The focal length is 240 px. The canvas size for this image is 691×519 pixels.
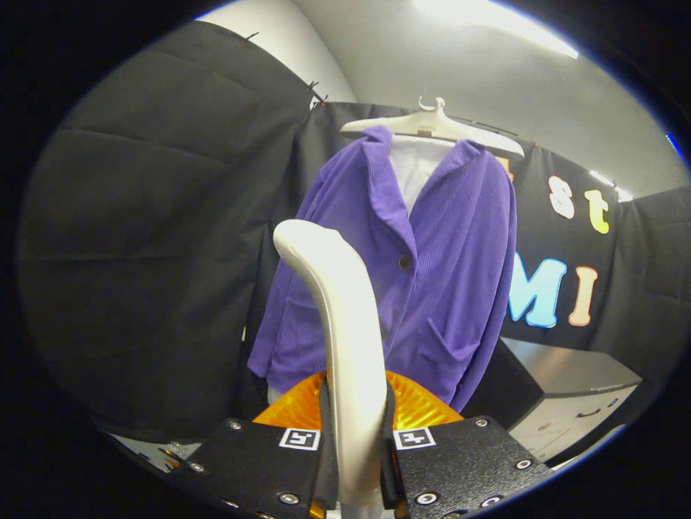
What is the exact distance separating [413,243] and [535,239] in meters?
0.748

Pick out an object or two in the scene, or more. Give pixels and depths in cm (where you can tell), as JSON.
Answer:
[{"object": "white plastic hanger", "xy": [432, 126]}, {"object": "jacket", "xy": [443, 288], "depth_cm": 29.6}, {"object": "steamer", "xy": [349, 360], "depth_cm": 10.2}]

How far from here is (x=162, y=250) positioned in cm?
56.7

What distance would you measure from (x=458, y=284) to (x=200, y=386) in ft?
3.150

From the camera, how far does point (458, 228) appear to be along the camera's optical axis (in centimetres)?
30.5

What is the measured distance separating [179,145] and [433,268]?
31.29 inches

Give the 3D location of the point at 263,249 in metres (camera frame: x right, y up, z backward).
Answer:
(-0.308, 0.047, -0.851)

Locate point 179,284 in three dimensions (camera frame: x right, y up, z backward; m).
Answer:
(-0.545, -0.086, -0.630)

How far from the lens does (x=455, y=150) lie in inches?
12.08

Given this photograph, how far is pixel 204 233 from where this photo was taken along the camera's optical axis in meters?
0.689

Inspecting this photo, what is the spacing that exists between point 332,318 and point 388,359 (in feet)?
0.777

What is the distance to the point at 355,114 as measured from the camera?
96.1cm

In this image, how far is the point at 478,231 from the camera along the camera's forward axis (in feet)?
0.989

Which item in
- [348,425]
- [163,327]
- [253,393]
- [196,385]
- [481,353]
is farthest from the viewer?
[253,393]

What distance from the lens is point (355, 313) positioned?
0.116m

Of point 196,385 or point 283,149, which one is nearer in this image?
point 196,385

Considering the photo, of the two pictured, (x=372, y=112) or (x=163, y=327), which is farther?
(x=372, y=112)

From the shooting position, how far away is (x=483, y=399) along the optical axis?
14.24 inches
